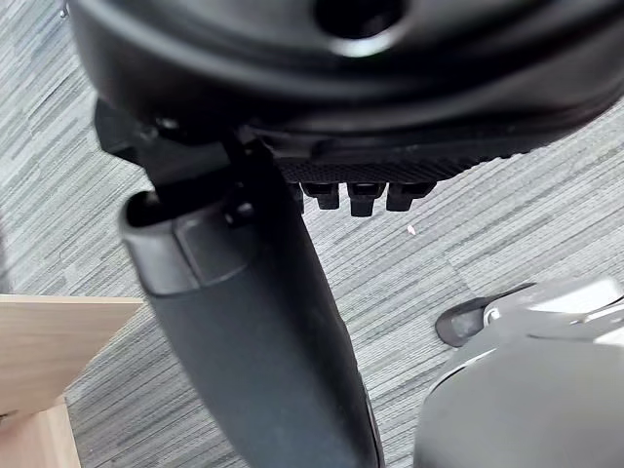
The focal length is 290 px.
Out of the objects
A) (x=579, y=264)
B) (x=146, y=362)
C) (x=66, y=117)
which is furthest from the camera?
(x=66, y=117)

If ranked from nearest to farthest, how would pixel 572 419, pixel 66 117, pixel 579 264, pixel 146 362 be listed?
pixel 572 419
pixel 579 264
pixel 146 362
pixel 66 117

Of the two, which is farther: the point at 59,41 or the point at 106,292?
the point at 59,41

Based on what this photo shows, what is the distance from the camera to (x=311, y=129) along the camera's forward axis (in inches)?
2.00

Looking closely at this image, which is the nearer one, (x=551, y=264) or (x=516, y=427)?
(x=516, y=427)

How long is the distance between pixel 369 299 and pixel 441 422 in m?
0.454

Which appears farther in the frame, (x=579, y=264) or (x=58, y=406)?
(x=58, y=406)

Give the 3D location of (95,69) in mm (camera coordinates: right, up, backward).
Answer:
(-33, 25, -44)

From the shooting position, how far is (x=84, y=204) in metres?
0.883

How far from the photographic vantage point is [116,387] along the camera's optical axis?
2.543ft

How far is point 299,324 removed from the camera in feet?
0.199

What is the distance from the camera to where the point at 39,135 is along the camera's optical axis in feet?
3.282

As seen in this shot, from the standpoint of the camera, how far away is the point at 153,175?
0.170ft

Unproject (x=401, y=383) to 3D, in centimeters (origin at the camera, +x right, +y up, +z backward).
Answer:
(15.8, -28.2, -56.7)

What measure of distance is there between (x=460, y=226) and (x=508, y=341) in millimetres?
392

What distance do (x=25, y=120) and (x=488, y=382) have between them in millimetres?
1532

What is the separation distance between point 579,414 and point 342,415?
0.113 meters

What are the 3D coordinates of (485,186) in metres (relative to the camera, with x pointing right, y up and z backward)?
(0.312, 0.095, -0.555)

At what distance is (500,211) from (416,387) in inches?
14.35

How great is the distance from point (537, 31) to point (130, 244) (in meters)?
0.069

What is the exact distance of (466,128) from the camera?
53mm

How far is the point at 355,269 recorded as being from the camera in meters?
0.615

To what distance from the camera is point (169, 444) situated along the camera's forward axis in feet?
2.313
